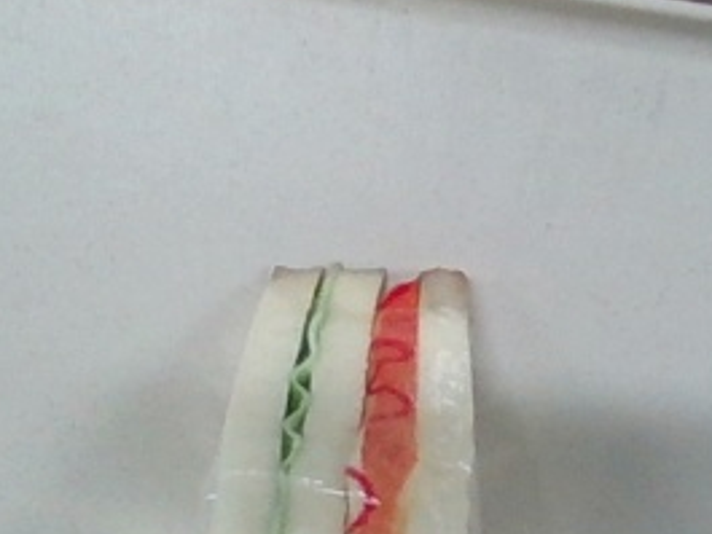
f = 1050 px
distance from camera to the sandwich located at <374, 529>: 20 cm.
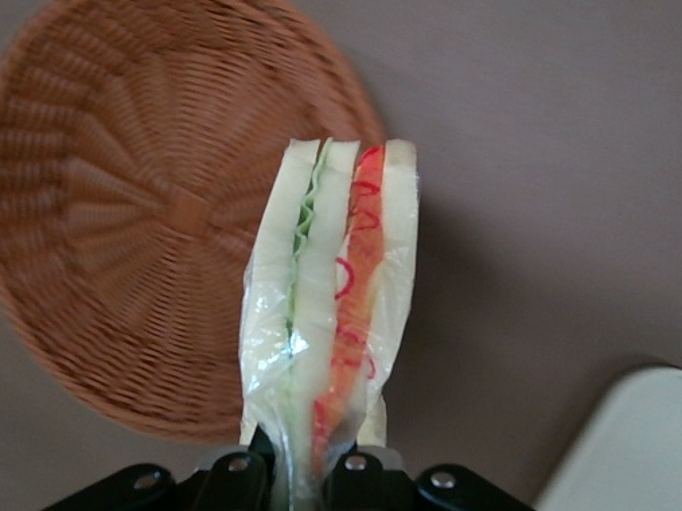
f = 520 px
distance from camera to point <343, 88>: 28 cm.
